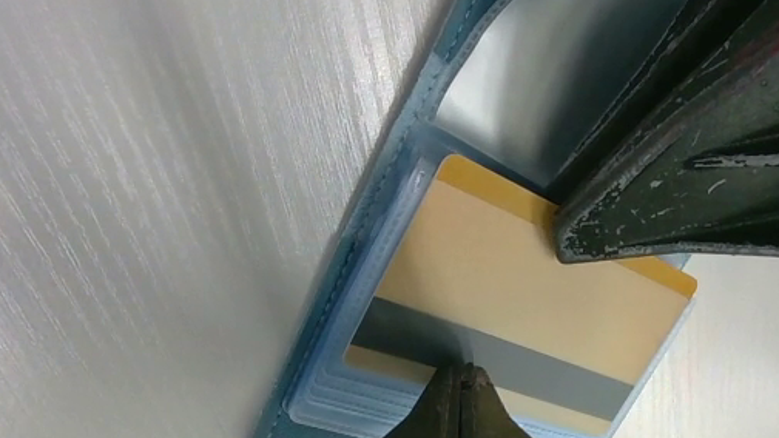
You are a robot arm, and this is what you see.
**gripper has to go left to reach the card holder at (520, 76)? Write 1 for yes and 0 for no.**
0

**The card holder at (520, 76) is how far from the camera?**
About 0.134 m

